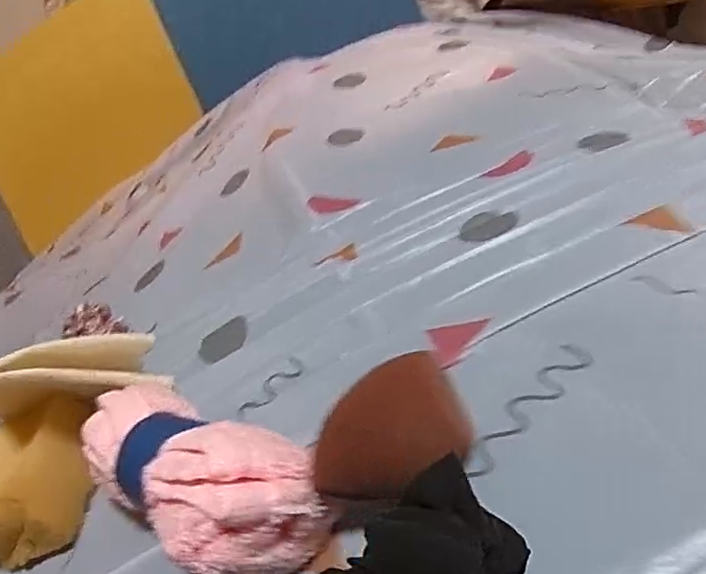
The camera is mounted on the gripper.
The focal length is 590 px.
Distance of the cream flat sponge located at (64, 371) relative to the small mottled scrunchie located at (93, 321)? In mm, please. No need to be exact. Number only. -> 137
Q: distance between the spot at pixel (22, 164) and the tan sponge located at (16, 496)? In mm, please. No need to be exact. Number only. -> 880
What distance is there between the spot at pixel (358, 249) and the spot at pixel (383, 322)? In mm, please. No need to be exact. Number only. -> 74
In terms of distance to the camera, which is greater: the cream flat sponge located at (64, 371) or the small mottled scrunchie located at (93, 321)? -> small mottled scrunchie
